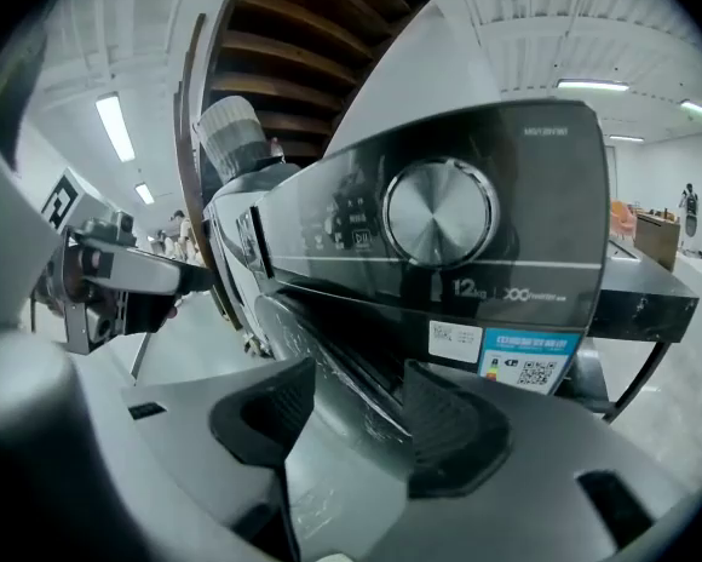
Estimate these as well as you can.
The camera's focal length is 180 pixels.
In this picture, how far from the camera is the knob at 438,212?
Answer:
9.0 cm.
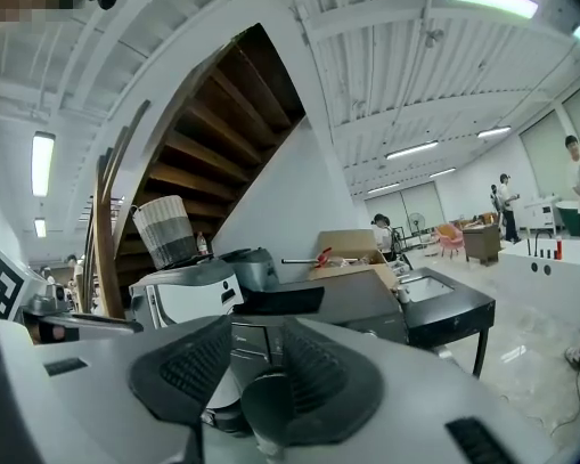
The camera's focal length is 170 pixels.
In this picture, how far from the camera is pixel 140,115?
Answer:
88.7 cm.
